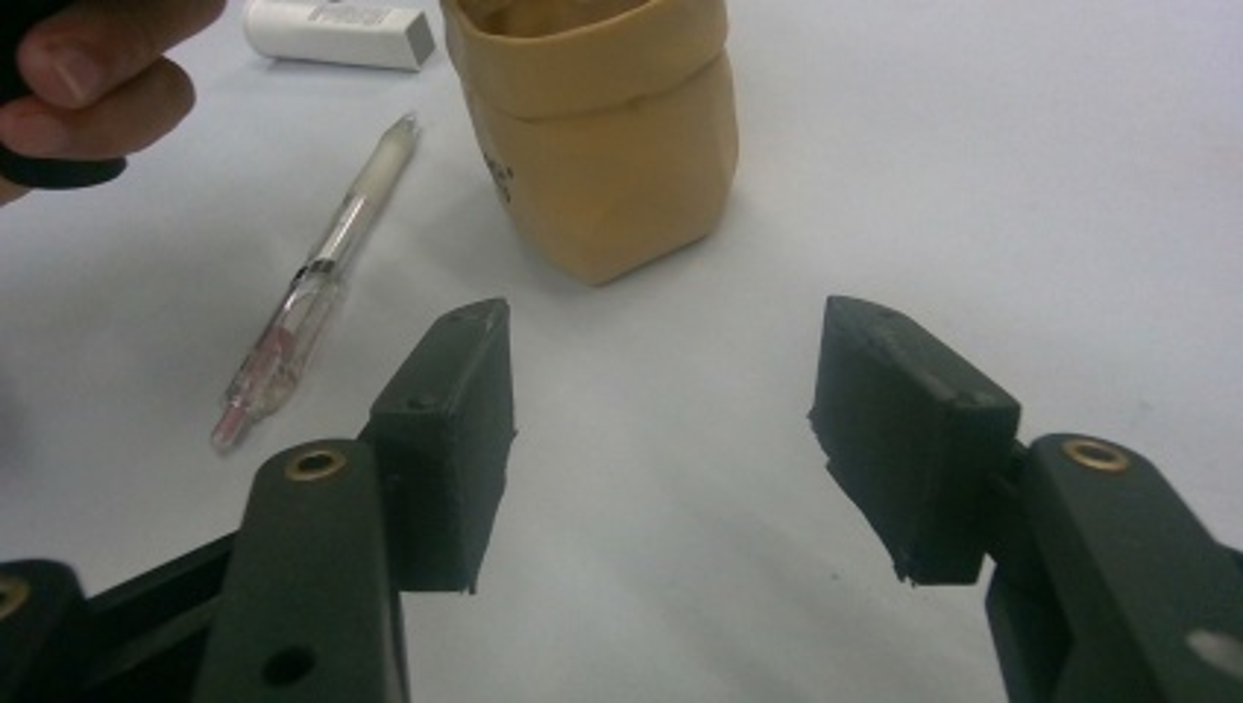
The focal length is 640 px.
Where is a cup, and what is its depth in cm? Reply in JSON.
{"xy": [602, 133], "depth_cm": 14.8}
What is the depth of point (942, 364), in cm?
7.9
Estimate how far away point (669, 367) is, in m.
0.170
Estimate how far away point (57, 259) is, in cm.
23.9
